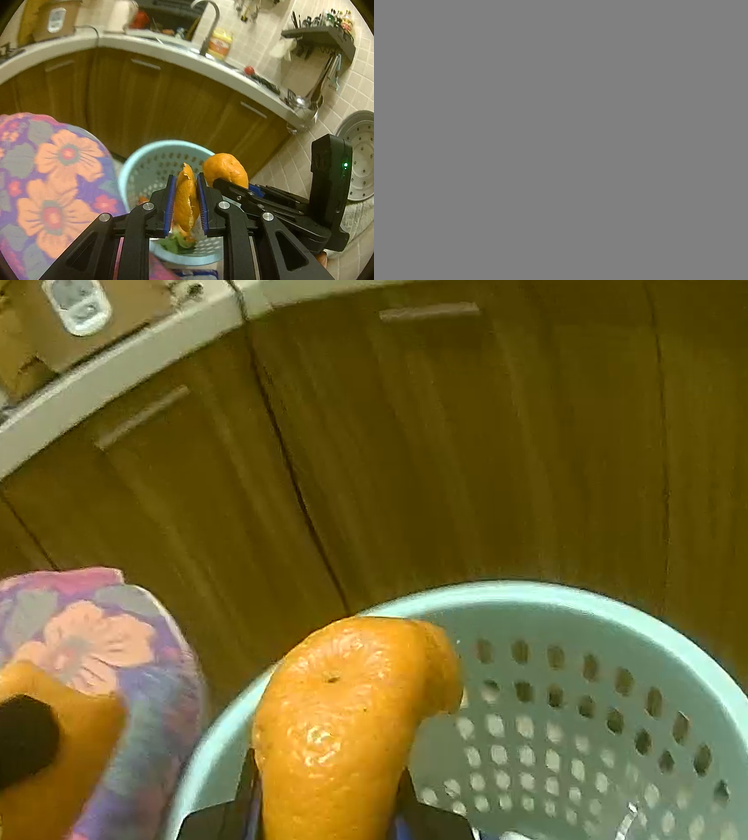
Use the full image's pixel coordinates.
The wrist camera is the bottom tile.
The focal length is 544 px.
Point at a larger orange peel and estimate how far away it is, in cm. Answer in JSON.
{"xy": [340, 763], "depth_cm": 9.5}
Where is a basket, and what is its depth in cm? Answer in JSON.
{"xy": [635, 666], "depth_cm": 23.1}
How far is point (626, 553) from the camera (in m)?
0.55
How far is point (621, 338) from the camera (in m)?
0.37
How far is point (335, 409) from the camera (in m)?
0.75
